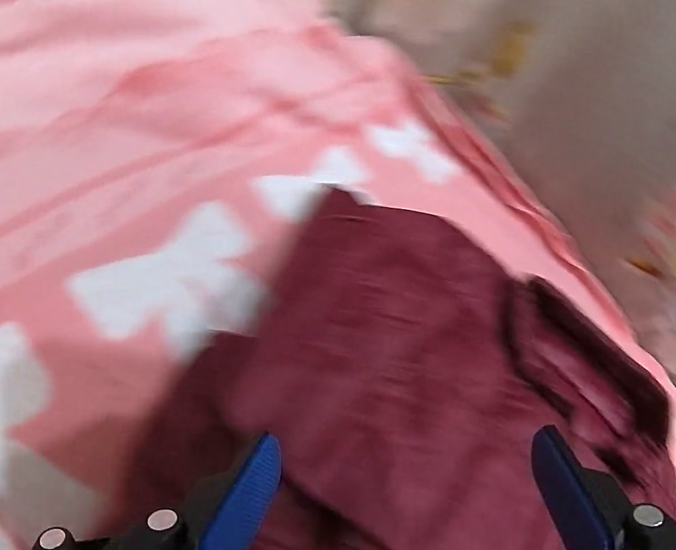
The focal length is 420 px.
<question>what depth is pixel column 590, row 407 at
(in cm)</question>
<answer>approximately 31.8 centimetres</answer>
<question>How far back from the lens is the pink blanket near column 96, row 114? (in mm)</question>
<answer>approximately 240 millimetres</answer>
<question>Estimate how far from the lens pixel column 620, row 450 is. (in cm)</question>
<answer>approximately 28.9 centimetres</answer>
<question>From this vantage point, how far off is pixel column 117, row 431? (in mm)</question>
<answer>approximately 149 millimetres</answer>
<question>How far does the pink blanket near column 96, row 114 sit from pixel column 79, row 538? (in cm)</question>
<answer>approximately 25.0 centimetres</answer>
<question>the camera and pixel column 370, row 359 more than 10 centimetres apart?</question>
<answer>yes</answer>
